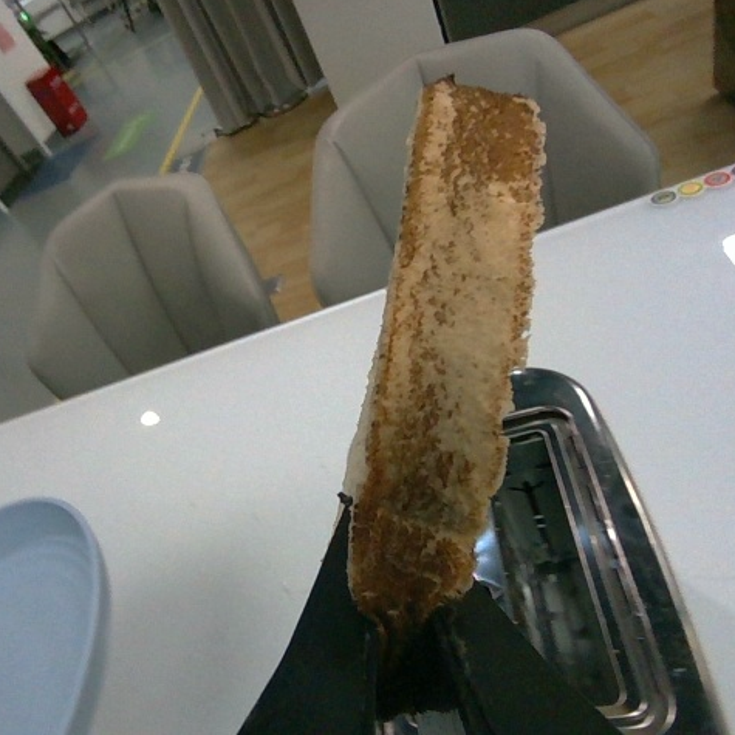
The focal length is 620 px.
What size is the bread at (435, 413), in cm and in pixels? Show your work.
Actual size ~ 7.3 cm
Endpoints: (391, 642), (498, 95)
Size in the image = sqrt((498 - 391)**2 + (642 - 95)**2) = 557 px
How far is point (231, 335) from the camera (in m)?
0.965
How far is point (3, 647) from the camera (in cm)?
28.6
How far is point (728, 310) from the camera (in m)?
0.560
